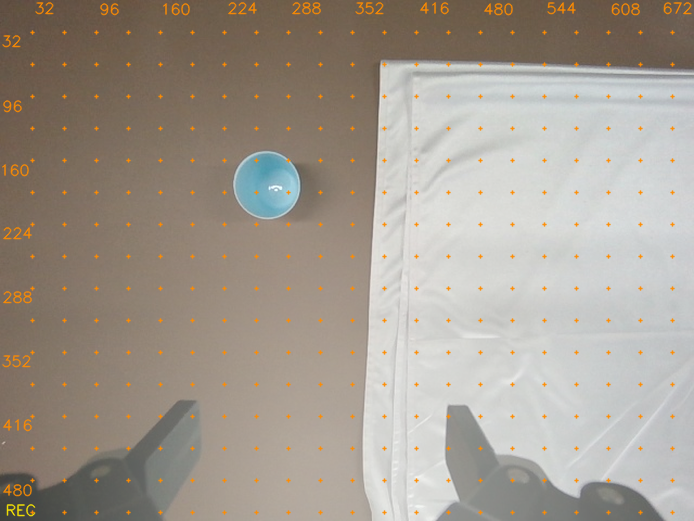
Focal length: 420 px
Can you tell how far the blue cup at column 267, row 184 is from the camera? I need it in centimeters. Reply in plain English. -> Seen from the camera, the blue cup at column 267, row 184 lies at a depth of 55 centimeters.
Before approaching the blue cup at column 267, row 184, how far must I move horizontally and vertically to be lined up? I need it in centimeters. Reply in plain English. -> Aligning the claw with the blue cup at column 267, row 184 in the gripper's own frame takes 10 centimeters to the left and 13 centimeters up.
